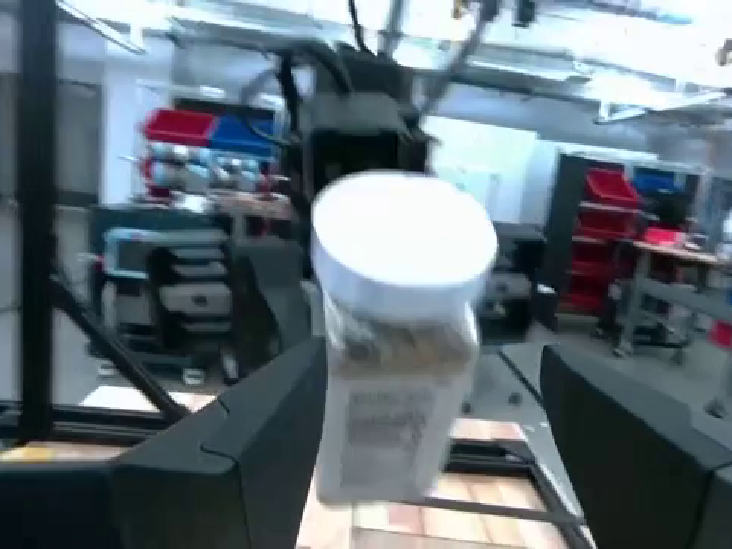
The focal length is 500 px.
Which one is farther, camera-wise: the surface at (260, 510) or the surface at (72, 363)?
the surface at (72, 363)
What's the camera's distance to the surface at (680, 363) in metres?
about 3.67 meters
Given the surface at (266, 153) and the surface at (177, 194), return the one closer to the camera.
the surface at (177, 194)
Which sits further from the lens, the surface at (563, 287) or the surface at (119, 226)?
the surface at (563, 287)
